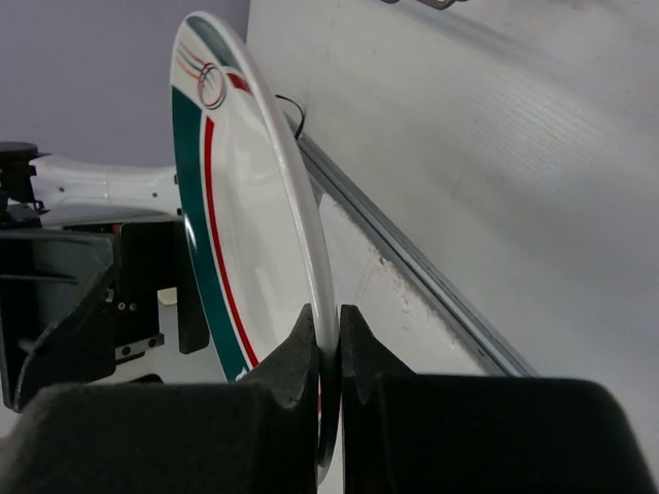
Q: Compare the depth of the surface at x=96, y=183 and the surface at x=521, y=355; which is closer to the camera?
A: the surface at x=521, y=355
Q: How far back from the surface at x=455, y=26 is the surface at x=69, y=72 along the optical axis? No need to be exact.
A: about 30 cm
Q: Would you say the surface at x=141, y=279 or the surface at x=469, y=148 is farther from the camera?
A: the surface at x=469, y=148
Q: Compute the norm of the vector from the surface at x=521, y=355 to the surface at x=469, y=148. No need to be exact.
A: about 18 cm
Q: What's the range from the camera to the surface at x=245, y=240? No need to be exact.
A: about 23 cm
